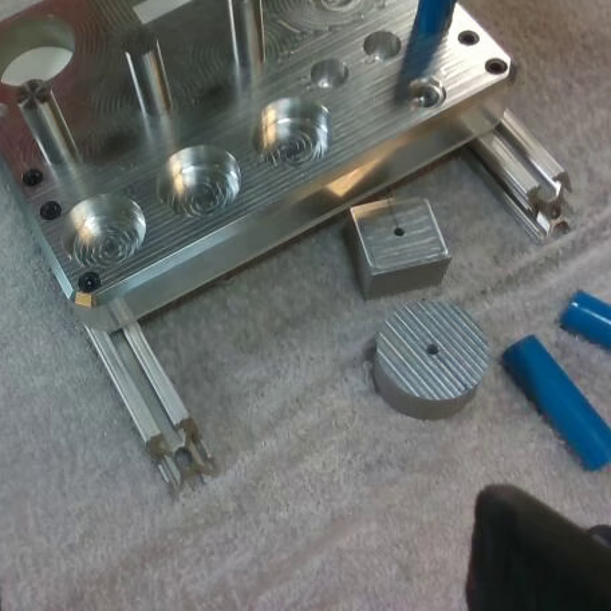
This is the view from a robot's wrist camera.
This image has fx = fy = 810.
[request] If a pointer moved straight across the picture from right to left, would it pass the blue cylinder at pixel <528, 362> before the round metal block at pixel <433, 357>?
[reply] yes
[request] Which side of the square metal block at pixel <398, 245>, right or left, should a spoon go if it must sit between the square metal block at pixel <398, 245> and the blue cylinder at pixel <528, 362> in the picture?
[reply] right
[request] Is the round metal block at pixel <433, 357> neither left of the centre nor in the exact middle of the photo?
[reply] yes
